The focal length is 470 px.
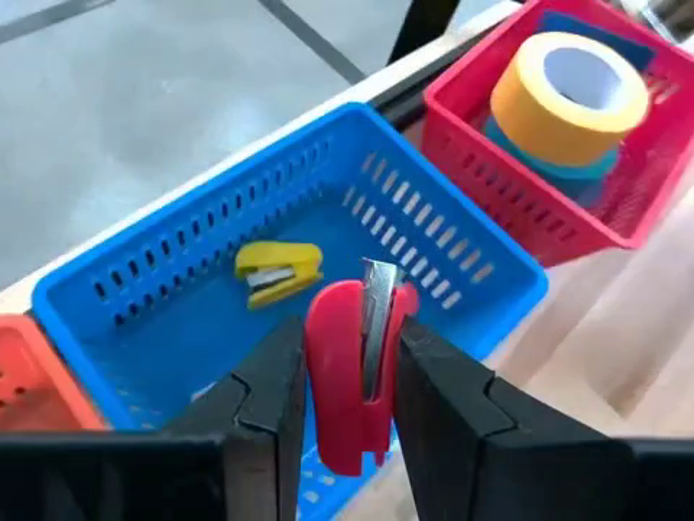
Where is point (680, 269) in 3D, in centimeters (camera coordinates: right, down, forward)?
(18.1, 0.5, 27.1)

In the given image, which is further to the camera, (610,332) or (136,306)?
(610,332)

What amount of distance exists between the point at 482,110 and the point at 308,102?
3.466ft

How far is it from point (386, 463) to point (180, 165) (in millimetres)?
1029

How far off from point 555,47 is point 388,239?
0.109m

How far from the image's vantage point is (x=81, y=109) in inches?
43.10

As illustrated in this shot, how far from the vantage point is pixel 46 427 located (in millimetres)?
162

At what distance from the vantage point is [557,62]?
0.686ft

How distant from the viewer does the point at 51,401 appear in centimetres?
16.6

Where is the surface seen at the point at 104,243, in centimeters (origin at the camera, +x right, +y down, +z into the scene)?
(-7.8, -0.5, 14.5)

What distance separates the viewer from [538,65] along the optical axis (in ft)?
0.678

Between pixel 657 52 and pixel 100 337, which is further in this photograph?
pixel 657 52

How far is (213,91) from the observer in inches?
47.58

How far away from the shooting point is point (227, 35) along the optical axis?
1315 mm

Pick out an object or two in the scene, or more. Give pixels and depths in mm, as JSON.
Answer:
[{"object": "yellow staple remover", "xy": [279, 271], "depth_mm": 199}, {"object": "red staple remover", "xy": [354, 363], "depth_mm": 92}, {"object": "tape", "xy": [571, 87], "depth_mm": 212}, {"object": "blue basket", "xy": [164, 268], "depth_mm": 174}, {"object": "red basket", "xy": [597, 190], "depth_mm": 242}]

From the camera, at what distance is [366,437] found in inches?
3.80

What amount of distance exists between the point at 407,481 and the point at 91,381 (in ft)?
0.419

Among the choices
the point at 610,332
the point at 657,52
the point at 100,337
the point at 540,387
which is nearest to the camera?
the point at 100,337
